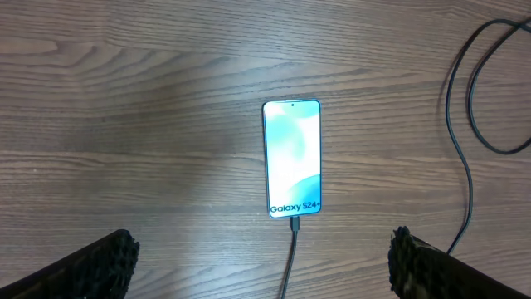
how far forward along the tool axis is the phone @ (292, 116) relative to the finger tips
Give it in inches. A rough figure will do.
around 10 inches
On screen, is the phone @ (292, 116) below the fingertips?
no
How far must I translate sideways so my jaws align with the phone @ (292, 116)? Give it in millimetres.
34 millimetres to the right
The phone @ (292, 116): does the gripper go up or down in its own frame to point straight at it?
down
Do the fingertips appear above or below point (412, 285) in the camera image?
above
